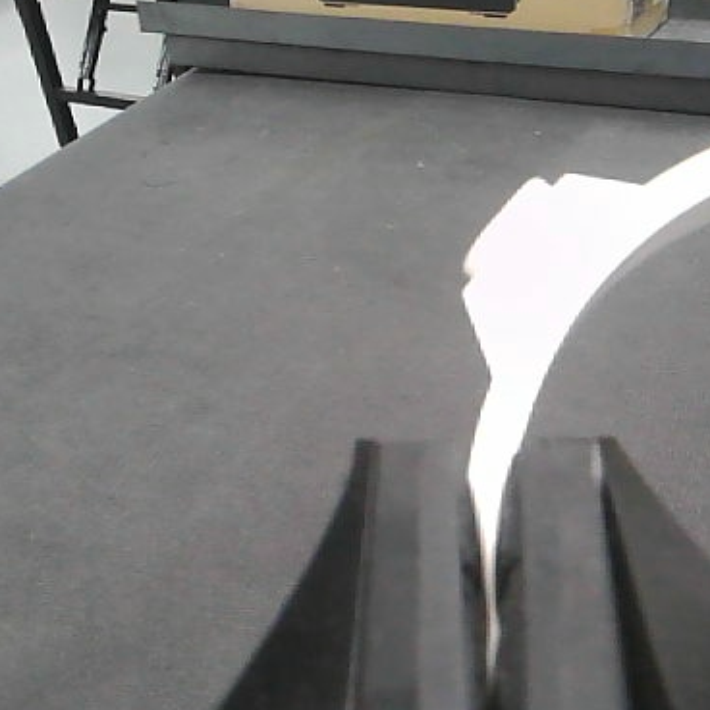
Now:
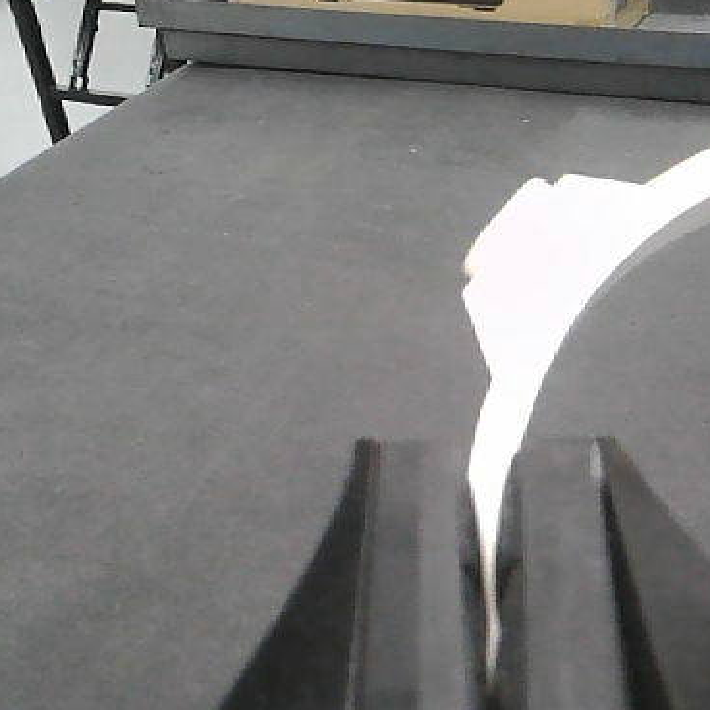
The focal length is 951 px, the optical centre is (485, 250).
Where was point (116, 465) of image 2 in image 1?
[97, 511]
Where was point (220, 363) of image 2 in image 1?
[212, 397]
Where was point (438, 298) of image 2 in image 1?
[443, 323]
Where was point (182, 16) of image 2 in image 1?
[184, 21]
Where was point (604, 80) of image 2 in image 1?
[620, 90]
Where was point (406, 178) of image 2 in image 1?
[412, 194]
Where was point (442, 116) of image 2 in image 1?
[451, 128]
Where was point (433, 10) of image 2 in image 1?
[442, 17]
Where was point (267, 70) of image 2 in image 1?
[271, 77]
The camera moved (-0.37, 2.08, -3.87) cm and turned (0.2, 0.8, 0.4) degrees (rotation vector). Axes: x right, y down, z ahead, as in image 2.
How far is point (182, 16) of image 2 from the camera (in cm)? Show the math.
Same point in image 1: (184, 21)
Lens distortion: small
Corrected for the turn = (184, 21) rotated by (-0.2, -0.8, -0.4) degrees = (168, 26)
Shift in x = 168 − 182 = -14 px
Pixels from centre = 168 − 485 = -317 px
Depth = (focal length × move right − pixels from centre × move ahead) ÷ shift = (951 × (-0.37) − (-317) × (-3.87)) ÷ (-14) = (-351.87 − 1226.79) ÷ (-14) = -1578.66 ÷ (-14) = 112.8 cm
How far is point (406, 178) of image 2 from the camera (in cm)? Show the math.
Same point in image 1: (412, 194)
Lens distortion: small
Corrected for the turn = (412, 194) rotated by (-0.2, -0.8, -0.4) degrees = (398, 198)
Shift in y = 198 − 178 = 20 px
Pixels from centre = 198 − 250 = -52 px
Depth = (focal length × move down − pixels from centre × move ahead) ÷ shift = (951 × 2.08 − (-52) × (-3.87)) ÷ 20 = (1978.08 − 201.24) ÷ 20 = 1776.84 ÷ 20 = 88.8 cm
